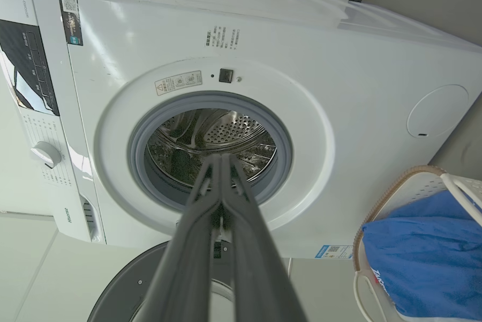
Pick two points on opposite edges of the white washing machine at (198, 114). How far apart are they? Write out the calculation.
True size ≈ 81.2 cm
Endpoints: (11, 93), (441, 143)
Apparent size = sqrt((441 - 11)^2 + (143 - 93)^2) = 433 px
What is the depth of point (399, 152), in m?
0.524
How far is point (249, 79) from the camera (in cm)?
44.3
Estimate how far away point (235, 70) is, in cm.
43.2
